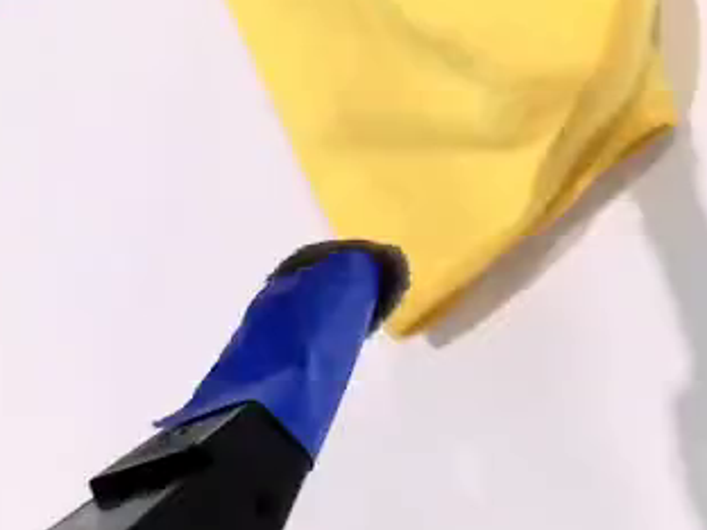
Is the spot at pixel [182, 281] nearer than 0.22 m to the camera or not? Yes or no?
No
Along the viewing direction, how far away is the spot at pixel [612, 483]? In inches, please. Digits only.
9.2
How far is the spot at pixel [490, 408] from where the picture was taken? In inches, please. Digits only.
10.0
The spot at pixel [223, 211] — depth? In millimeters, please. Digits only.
302
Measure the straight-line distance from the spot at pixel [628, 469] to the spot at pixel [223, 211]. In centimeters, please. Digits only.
13.7
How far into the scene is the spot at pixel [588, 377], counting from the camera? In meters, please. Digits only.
0.234
